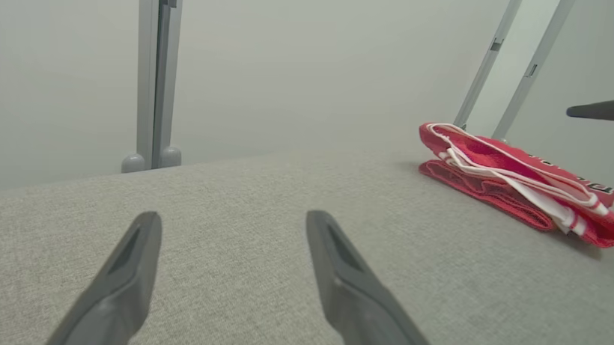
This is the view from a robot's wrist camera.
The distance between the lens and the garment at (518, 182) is 0.362 m.
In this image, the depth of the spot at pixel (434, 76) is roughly 1.054 m.
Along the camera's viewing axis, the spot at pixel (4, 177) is 0.440 m out.
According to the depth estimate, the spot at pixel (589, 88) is 1.108 m from the camera.
